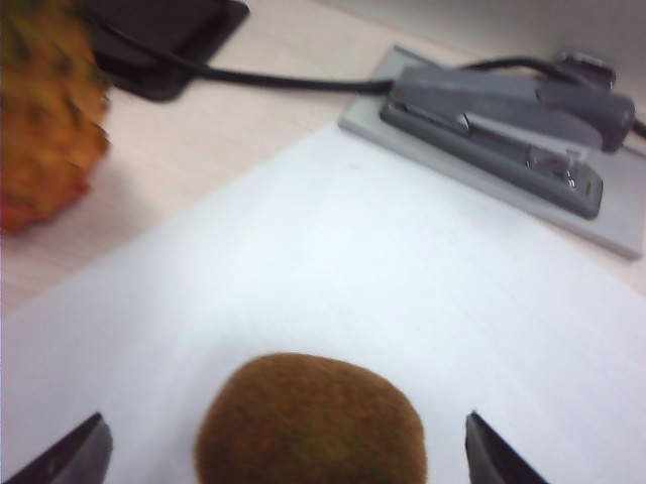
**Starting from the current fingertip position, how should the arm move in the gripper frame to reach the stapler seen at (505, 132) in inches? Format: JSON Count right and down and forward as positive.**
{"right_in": 4.0, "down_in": 0.0, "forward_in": 7.3}

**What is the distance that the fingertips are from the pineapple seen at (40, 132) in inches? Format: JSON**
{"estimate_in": 5.2}

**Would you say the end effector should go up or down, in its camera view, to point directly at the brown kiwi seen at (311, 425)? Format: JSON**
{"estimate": "down"}

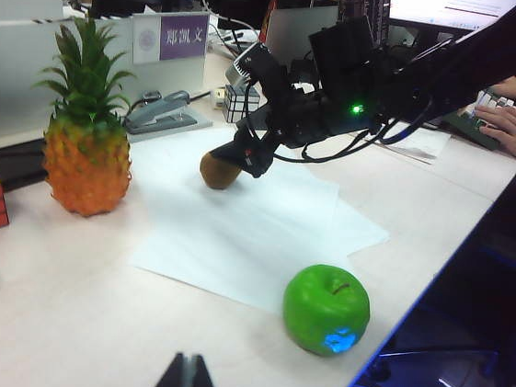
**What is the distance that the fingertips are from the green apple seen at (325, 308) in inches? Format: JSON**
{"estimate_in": 11.4}

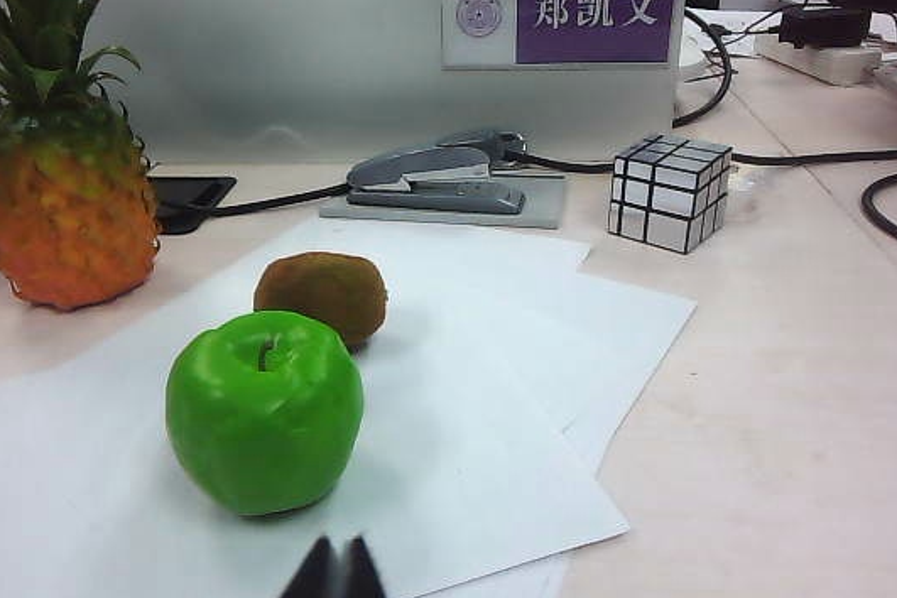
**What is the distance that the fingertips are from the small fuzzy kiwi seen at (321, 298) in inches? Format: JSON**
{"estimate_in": 11.7}

